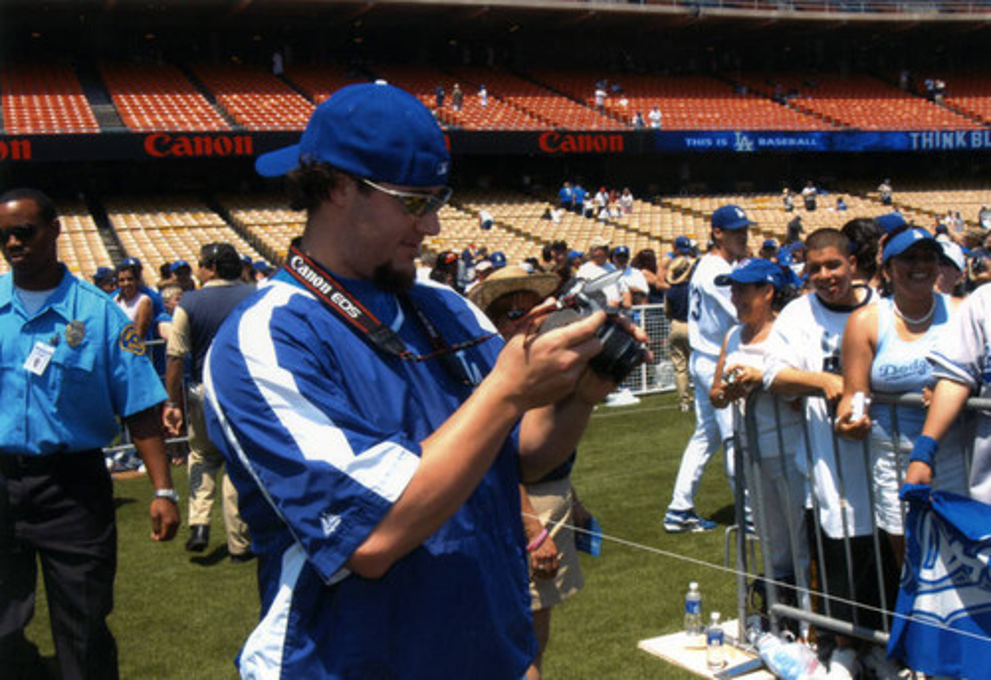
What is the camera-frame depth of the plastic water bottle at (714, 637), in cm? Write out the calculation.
Edge pixels: (714, 611), (716, 670)
Real size across the line of sight ≈ 25.8 cm
Size in pixels = √((716 − 714)² + (670 − 611)²) = 59 px
Focal length ≈ 990 px
Distance from the camera = focal length × real size / size in pixels = 990 × 25.8 / 59 = 432.9 cm
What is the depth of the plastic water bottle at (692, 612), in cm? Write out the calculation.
Edge pixels: (693, 581), (693, 637)
Real size across the line of sight ≈ 25.3 cm
Size in pixels = 637 − 581 = 56 px
Distance from the camera = focal length × real size / size in pixels = 990 × 25.3 / 56 = 447.3 cm
